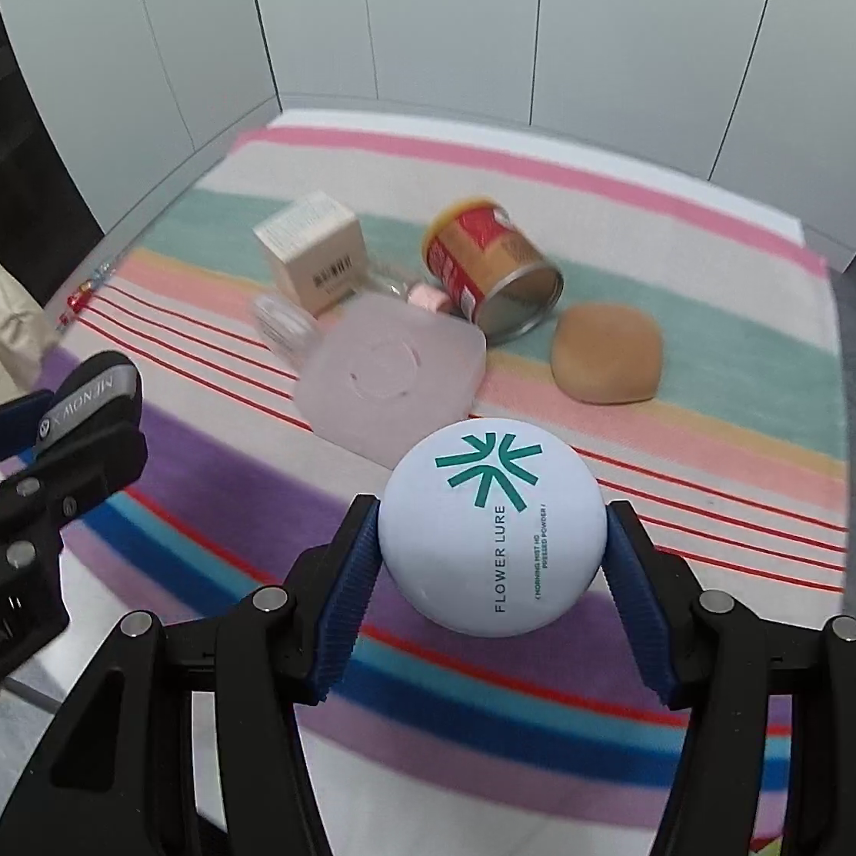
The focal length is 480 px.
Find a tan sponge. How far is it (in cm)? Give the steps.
Location: (607, 351)
Edges: (551, 353), (661, 353)
Span in pixels = 661 - 551 = 110 px
True span ≈ 6.1 cm
Distance = focal length × true span / span in pixels = 480 × 6.1 / 110 = 26.6 cm
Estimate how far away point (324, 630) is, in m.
0.070
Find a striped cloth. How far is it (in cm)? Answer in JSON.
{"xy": [474, 767], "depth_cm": 15.6}
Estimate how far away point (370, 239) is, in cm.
31.4
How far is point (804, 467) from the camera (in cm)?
22.9
